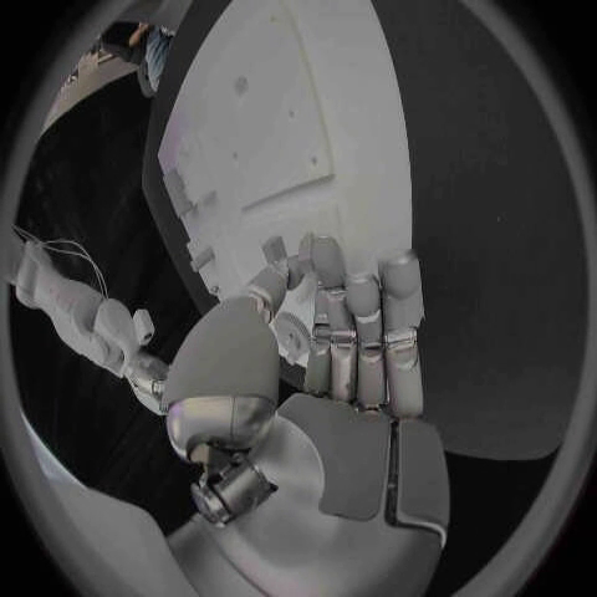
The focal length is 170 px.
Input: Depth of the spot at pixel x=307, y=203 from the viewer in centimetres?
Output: 12.9 centimeters
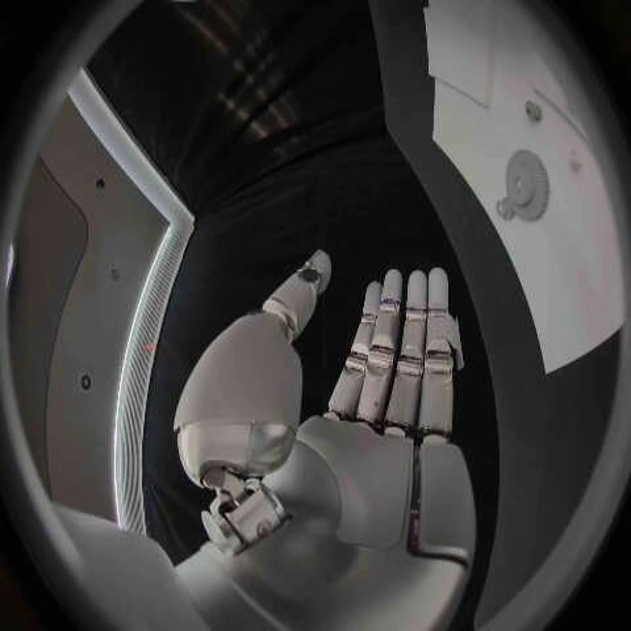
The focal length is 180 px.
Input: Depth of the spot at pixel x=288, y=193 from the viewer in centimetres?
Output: 118.6 centimeters
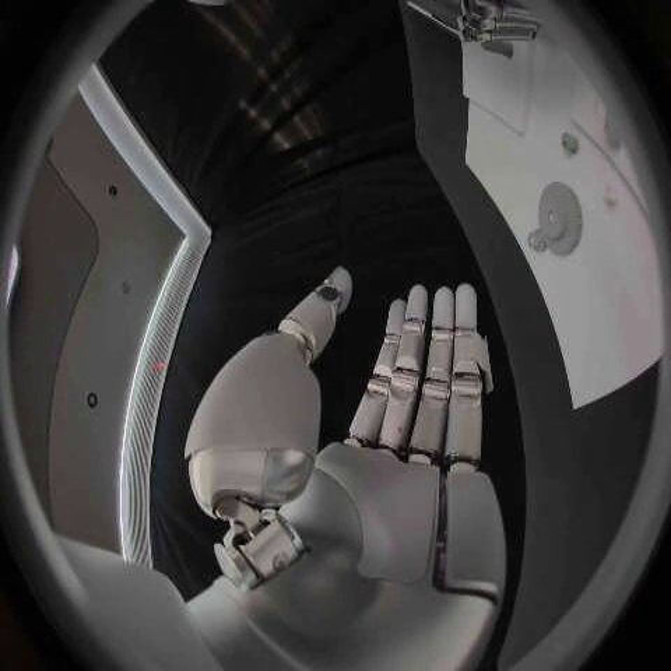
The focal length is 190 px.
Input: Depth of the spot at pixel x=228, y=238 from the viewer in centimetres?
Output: 150.0 centimeters
